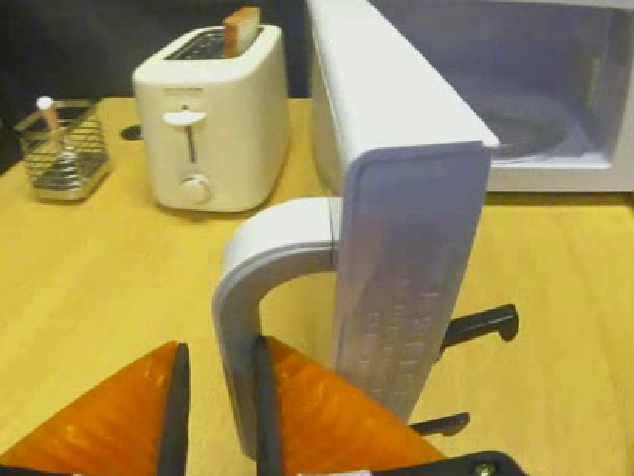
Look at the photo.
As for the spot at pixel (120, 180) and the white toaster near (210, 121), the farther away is the spot at pixel (120, 180).
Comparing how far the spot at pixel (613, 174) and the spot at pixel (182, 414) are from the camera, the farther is the spot at pixel (613, 174).
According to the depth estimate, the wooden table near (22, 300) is 40.9 cm from the camera.
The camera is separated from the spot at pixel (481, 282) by 40.5 cm.
